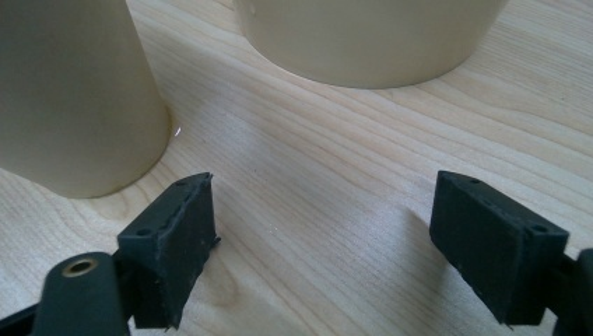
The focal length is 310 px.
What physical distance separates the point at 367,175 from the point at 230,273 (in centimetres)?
6.0

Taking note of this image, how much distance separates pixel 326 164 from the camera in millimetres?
117

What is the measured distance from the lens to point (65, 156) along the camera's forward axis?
88mm

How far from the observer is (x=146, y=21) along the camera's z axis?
0.530 ft

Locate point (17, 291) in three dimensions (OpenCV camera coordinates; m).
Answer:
(-0.087, 0.039, 0.095)

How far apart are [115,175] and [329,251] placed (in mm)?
78

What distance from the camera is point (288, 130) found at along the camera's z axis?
125 mm

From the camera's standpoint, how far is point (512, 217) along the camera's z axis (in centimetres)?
6.3

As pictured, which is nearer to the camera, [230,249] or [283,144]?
[230,249]

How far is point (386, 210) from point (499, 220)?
0.150 feet

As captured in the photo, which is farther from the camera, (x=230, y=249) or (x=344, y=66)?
(x=344, y=66)

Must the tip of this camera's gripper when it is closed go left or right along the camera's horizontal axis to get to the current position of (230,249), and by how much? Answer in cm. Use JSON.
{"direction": "left", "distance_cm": 3.1}

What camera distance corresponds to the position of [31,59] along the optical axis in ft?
0.21

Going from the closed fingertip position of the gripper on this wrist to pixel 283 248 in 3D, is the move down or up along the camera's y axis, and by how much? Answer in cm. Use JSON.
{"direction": "down", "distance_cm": 2.0}

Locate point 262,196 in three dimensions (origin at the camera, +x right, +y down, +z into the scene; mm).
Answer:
(-12, 11, 111)

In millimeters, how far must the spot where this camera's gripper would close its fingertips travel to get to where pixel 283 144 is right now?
23

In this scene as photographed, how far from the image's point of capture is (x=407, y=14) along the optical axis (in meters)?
0.10

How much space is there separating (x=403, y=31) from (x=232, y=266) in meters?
0.10

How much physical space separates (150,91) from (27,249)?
0.07 metres

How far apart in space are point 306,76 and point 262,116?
30 mm

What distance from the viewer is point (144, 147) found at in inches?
4.28

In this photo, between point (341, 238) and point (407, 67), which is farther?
point (407, 67)

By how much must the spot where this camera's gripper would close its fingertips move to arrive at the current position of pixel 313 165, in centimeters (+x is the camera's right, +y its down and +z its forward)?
(-0.2, -0.7, 0.5)

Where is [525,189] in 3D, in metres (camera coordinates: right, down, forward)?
(0.085, 0.008, 0.112)

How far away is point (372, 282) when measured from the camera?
0.316 feet
